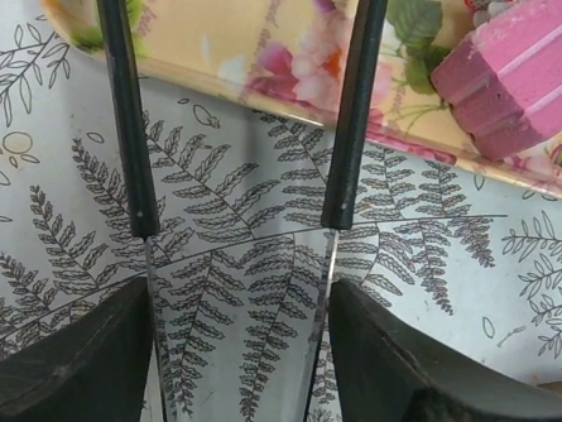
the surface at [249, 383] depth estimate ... 15 centimeters
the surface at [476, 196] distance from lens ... 17 centimeters
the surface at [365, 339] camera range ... 11 centimeters
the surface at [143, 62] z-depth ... 16 centimeters
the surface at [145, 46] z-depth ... 16 centimeters
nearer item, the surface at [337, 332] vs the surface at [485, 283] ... The surface at [337, 332]
